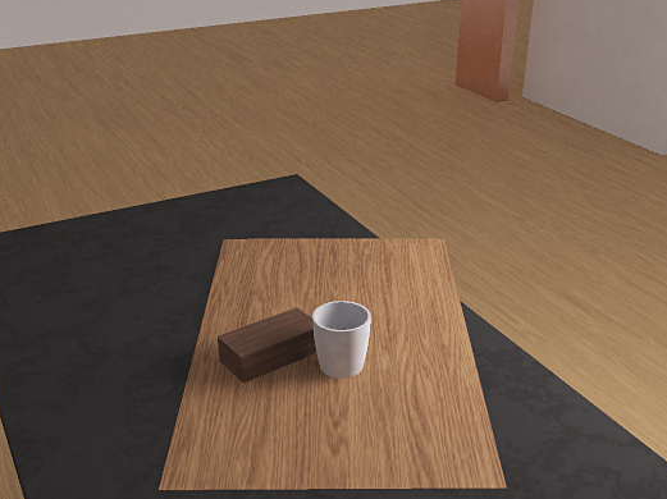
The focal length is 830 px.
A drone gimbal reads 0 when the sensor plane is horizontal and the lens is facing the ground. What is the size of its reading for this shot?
About 63 degrees
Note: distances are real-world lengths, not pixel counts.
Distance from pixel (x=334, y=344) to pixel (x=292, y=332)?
About 74 mm
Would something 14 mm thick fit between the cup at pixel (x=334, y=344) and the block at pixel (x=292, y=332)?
No
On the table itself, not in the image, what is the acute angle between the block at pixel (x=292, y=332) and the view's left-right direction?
About 36 degrees
